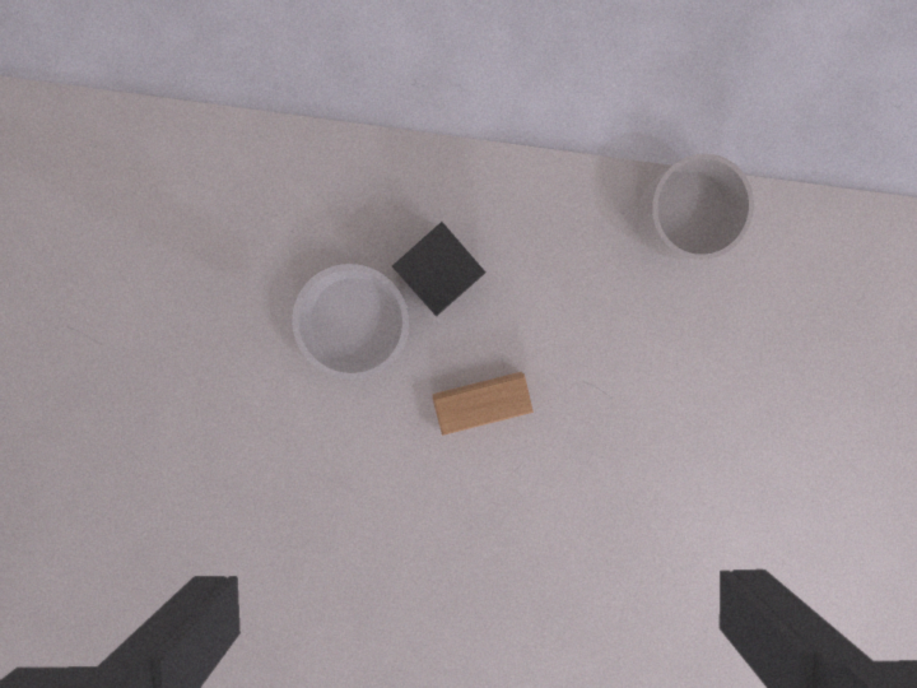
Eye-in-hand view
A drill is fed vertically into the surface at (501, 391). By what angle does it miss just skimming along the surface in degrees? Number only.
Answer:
90
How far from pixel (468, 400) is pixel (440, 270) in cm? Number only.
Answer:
7
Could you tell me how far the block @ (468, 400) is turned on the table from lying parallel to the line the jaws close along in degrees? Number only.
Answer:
12
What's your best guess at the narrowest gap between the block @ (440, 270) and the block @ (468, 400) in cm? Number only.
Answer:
4
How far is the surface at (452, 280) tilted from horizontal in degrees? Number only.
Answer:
0
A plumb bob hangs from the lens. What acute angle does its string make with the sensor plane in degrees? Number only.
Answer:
84
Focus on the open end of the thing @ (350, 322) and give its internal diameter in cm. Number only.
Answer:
5
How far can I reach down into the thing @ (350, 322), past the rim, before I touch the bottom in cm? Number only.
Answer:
1
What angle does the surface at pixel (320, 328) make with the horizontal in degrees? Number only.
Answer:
1
